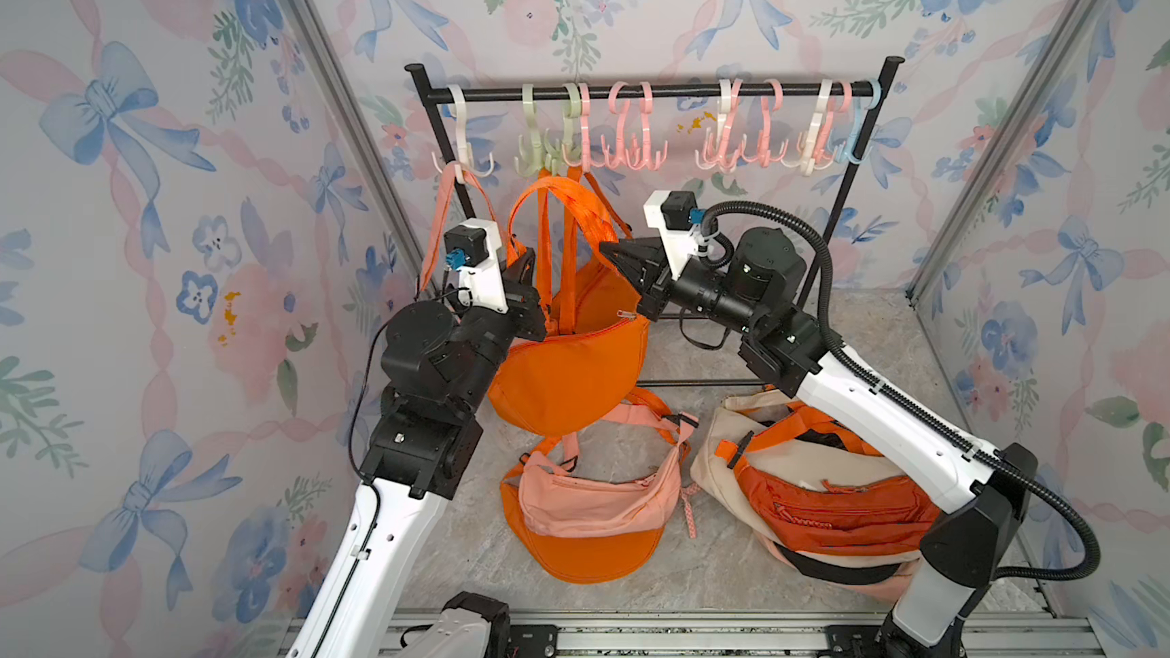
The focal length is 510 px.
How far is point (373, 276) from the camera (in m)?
1.025
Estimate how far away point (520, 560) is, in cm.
84.6
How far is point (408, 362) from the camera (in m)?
0.411
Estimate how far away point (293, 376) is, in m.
0.779
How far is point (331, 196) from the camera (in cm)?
88.7
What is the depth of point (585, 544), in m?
0.828
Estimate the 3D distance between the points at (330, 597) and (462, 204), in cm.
58.7
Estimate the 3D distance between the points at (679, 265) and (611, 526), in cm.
44.0
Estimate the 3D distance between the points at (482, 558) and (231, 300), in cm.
52.6
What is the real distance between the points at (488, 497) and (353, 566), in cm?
52.0
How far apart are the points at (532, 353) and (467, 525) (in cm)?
34.5
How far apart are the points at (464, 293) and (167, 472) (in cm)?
39.4
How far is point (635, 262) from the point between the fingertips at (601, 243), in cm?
4.7
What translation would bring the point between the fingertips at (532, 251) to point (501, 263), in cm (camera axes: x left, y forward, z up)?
2.6, -3.6, -2.0
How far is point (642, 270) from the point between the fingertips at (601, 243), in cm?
6.8
